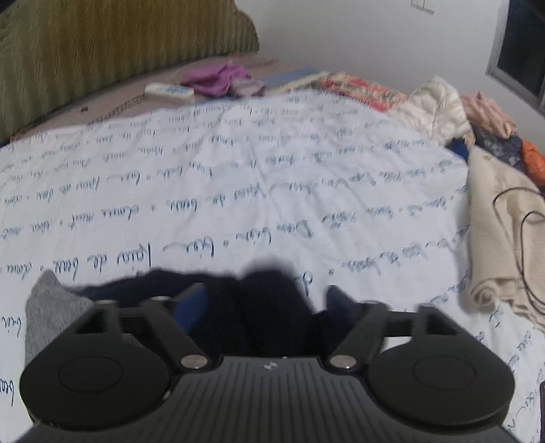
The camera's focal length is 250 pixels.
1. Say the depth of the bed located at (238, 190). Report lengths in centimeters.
approximately 30.8 cm
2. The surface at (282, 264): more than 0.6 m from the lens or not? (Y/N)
N
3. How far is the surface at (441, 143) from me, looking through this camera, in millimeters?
approximately 478 mm
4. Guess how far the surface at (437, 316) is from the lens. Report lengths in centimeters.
approximately 8.2 cm
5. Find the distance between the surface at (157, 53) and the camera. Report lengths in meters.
approximately 0.908 m
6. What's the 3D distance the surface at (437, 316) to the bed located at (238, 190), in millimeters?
approximately 262 mm
